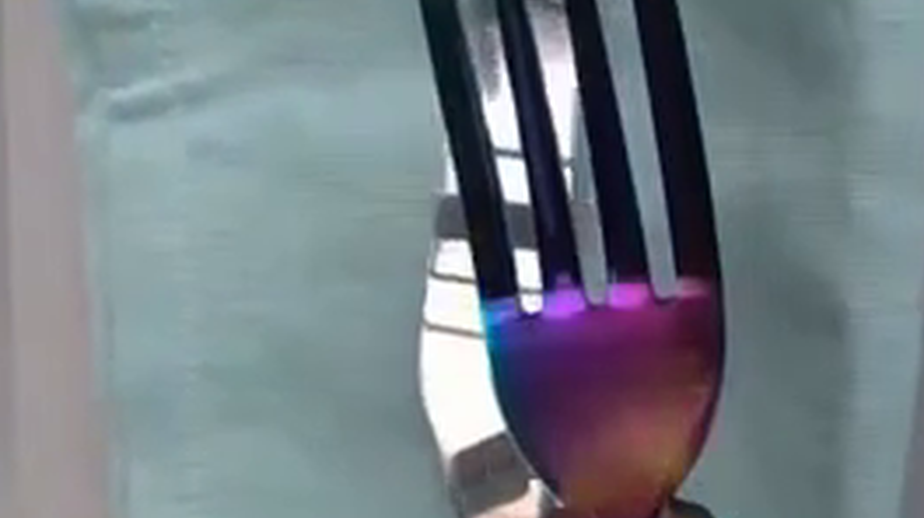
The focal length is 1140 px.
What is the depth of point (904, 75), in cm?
12.2
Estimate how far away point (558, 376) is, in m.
0.107
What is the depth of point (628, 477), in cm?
10.5
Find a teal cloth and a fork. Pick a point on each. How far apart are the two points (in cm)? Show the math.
Teal cloth: at (257, 131), depth ~ 15.6 cm
Fork: at (607, 358), depth ~ 10.6 cm
Offset in the image plane ~ 5.4 cm
Depth offset = 15.6 - 10.6 = 5.0 cm
Total distance = sqrt(offset in the image plane**2 + depth offset**2) = sqrt(5.4**2 + 5.0**2) = 7.4 cm
